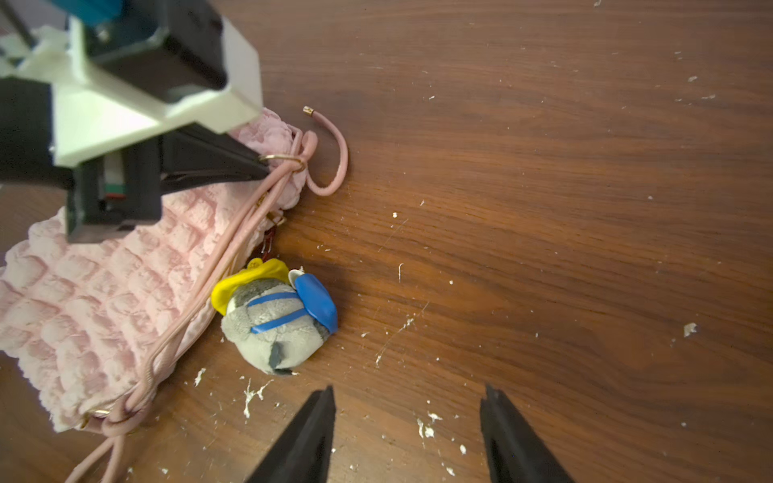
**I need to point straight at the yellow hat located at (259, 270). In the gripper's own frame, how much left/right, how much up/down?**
Left: 10.8 centimeters and down: 2.5 centimeters

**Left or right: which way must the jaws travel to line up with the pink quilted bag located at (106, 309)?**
Left

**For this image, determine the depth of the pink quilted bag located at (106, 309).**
25.1 centimeters

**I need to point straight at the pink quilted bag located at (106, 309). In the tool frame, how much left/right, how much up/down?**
Left: 27.0 centimeters and down: 7.6 centimeters

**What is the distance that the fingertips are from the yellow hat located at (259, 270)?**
16.0 centimeters

